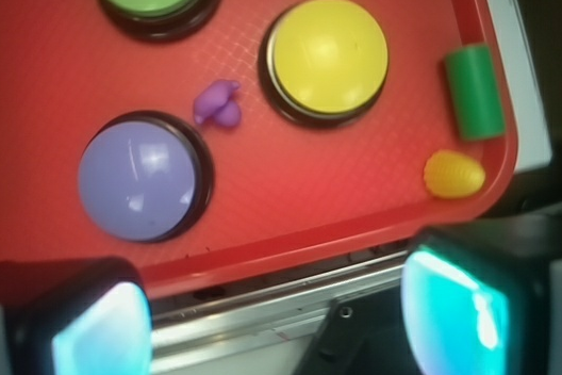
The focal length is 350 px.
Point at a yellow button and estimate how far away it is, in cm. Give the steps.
Pixel: (329, 45)
Edge pixels: (310, 0), (348, 111)
Span in pixels = sqrt((348 - 310)^2 + (111 - 0)^2) = 117 px
Actual span: about 7.1 cm
Distance from the camera = focal length * actual span / span in pixels = 350 * 7.1 / 117 = 21.2 cm
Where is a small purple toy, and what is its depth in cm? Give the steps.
Pixel: (215, 103)
Edge pixels: (217, 80), (217, 123)
Span in pixels = 123 - 80 = 43 px
Actual span: about 2.6 cm
Distance from the camera = focal length * actual span / span in pixels = 350 * 2.6 / 43 = 21.2 cm
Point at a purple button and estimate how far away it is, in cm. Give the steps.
Pixel: (144, 186)
Edge pixels: (79, 177), (211, 177)
Span in pixels = 211 - 79 = 132 px
Actual span: about 8.0 cm
Distance from the camera = focal length * actual span / span in pixels = 350 * 8.0 / 132 = 21.2 cm
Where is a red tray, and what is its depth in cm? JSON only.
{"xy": [47, 71], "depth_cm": 23.4}
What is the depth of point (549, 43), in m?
0.257
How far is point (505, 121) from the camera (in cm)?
23.5
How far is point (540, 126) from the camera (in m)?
0.256
